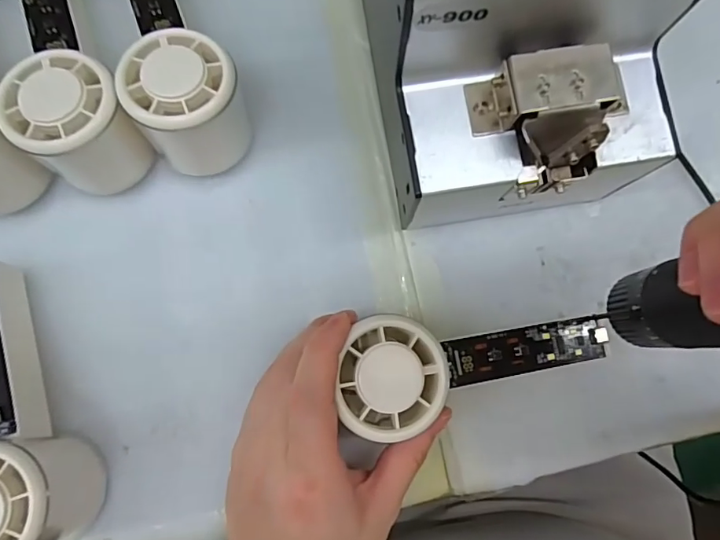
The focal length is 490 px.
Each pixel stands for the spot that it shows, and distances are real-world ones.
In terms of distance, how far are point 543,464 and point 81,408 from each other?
261 millimetres

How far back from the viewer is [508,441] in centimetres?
27.6

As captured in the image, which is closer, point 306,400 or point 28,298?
point 306,400

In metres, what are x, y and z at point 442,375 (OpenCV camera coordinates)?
(0.039, 0.049, 0.227)

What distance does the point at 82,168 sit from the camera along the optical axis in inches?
10.64

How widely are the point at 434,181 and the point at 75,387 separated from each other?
0.229m

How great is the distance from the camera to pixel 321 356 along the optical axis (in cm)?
21.6

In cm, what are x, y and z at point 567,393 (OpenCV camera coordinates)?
(11.9, 7.0, 27.5)

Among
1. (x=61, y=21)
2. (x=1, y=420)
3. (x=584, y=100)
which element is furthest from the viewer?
(x=61, y=21)

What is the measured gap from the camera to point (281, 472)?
214 mm

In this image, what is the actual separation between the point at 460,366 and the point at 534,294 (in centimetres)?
7.4

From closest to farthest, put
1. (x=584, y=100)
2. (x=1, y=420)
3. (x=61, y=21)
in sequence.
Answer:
(x=584, y=100)
(x=1, y=420)
(x=61, y=21)

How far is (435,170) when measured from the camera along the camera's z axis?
219mm

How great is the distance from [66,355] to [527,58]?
28.5 centimetres

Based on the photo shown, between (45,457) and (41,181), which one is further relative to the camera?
(41,181)

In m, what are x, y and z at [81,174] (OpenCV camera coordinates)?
(-0.150, -0.052, 0.273)

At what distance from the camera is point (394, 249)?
0.291 metres

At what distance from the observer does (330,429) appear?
0.213m

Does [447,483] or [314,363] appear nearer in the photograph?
[314,363]

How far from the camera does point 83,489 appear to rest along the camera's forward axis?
278mm

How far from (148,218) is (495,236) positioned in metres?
0.207

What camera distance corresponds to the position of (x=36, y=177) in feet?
0.933

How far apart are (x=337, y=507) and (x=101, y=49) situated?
0.967 feet
